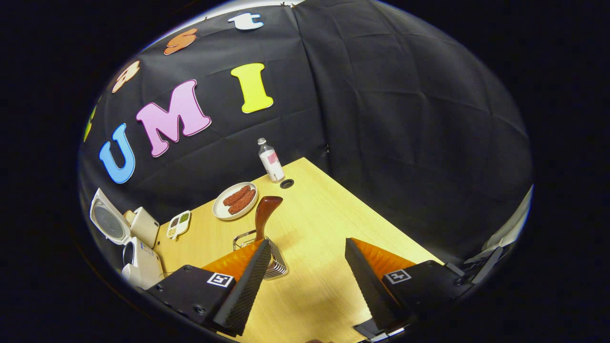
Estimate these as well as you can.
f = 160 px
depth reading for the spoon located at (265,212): 21 cm
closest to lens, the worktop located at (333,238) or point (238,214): the worktop located at (333,238)
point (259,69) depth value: 59 cm
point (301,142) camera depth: 89 cm
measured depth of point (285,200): 49 cm
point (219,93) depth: 54 cm
